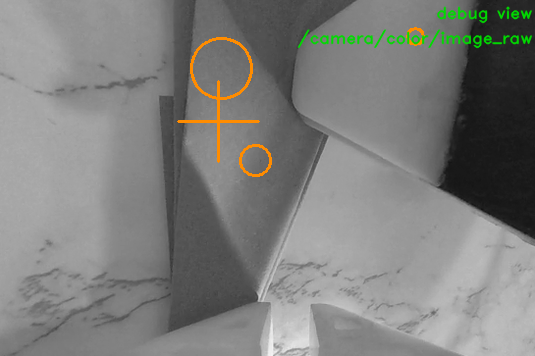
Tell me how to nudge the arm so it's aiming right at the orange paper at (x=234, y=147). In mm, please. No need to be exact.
12 left and 44 up

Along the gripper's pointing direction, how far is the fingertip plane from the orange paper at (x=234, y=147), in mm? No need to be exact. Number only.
5

